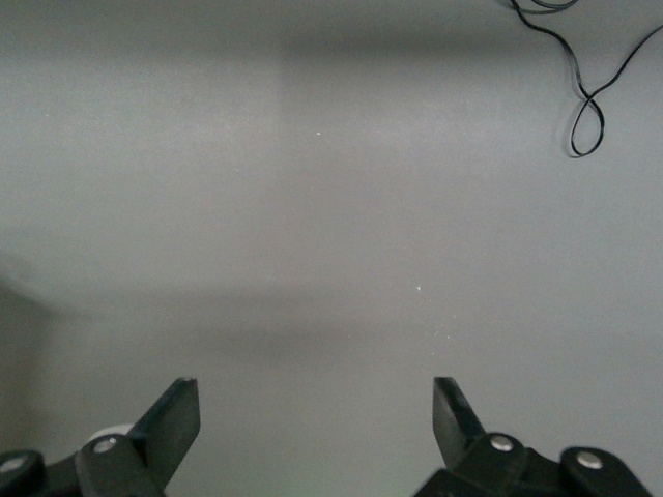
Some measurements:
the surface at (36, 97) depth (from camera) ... 57.2 cm
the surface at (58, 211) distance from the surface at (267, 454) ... 49.6 cm
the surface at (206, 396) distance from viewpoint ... 63.1 cm
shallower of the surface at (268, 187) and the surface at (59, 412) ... the surface at (268, 187)
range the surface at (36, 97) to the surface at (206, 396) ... 50.8 cm
